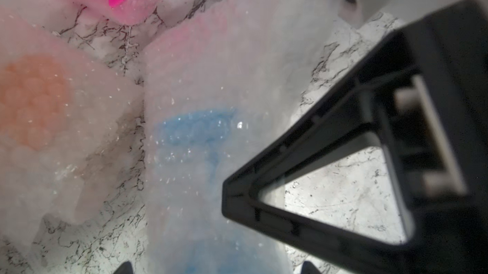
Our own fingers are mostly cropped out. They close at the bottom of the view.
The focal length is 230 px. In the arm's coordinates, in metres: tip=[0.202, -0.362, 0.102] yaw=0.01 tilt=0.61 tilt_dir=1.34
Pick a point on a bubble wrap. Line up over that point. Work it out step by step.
Bubble wrap: pixel (0, 115)
Going straight down, the gripper lands at: (193, 224)
Offset right in the image: about -0.096 m
Offset up in the image: about 0.063 m
Image right, in the arm's axes = (cos(yaw), sin(yaw)) = (cos(0.01), sin(0.01)) = (1.000, 0.010)
Image up, in the arm's axes = (-sin(yaw), cos(yaw)) = (-0.010, 1.000)
Move = offset right * image right + offset up * image up = -0.096 * (1.000, 0.010) + 0.063 * (-0.010, 1.000) = (-0.097, 0.062) m
Goal = tip + move = (0.202, -0.362) + (-0.097, 0.062) = (0.105, -0.300) m
Distance to move = sqrt((-0.097)^2 + 0.062^2) = 0.115 m
Lined up to begin with (within 0.02 m)? 0.115 >= 0.02, so no
